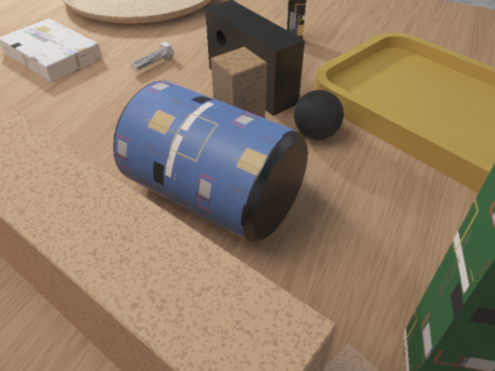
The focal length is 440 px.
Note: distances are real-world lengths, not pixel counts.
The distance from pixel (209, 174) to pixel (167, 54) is 0.244 meters.
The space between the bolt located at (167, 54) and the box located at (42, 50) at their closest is 0.044 meters.
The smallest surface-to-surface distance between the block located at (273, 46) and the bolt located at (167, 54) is 0.040 meters.
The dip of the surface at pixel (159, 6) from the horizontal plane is 0°.
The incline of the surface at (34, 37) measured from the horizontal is 0°.
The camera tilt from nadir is 45°.
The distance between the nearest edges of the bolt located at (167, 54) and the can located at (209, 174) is 0.121 meters.
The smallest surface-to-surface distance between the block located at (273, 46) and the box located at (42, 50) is 0.113 meters.
